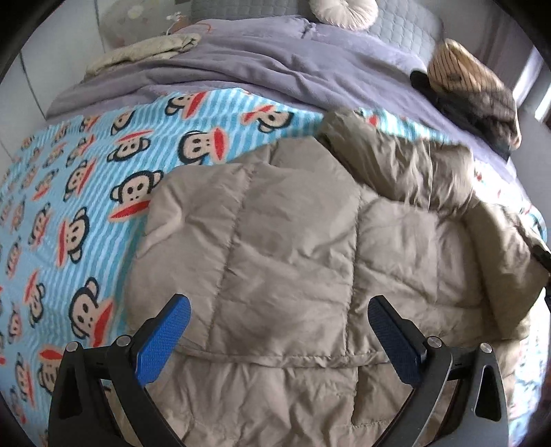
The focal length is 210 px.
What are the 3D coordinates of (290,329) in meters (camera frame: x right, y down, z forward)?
(0.009, 0.069, 0.139)

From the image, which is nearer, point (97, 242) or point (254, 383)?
point (254, 383)

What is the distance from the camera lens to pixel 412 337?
6.5 centimetres

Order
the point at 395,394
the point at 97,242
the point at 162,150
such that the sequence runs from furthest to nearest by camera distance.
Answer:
the point at 162,150, the point at 97,242, the point at 395,394

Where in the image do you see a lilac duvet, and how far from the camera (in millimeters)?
(276, 58), 418 millimeters

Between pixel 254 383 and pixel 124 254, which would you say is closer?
pixel 254 383

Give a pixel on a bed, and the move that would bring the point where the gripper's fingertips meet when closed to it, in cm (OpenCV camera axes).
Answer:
(241, 68), offset (-7.5, -37.9, 21.6)

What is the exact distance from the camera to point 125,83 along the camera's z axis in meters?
0.341

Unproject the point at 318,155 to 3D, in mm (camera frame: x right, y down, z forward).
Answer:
(43, -80, 210)

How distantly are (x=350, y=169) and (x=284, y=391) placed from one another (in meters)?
0.217

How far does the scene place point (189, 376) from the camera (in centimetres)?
12.5

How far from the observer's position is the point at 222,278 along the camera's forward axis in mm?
149

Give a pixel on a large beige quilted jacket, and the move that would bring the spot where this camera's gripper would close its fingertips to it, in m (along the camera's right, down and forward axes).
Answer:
(292, 240), offset (0.012, -0.028, 0.032)

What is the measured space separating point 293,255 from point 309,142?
0.437 ft

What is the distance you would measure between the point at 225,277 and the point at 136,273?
0.256 ft

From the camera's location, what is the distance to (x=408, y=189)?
0.197m

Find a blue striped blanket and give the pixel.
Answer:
(86,178)

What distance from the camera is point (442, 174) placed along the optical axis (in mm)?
199

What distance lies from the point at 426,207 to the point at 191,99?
36.9 cm

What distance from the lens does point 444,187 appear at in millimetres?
198

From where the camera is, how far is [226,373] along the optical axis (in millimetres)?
129
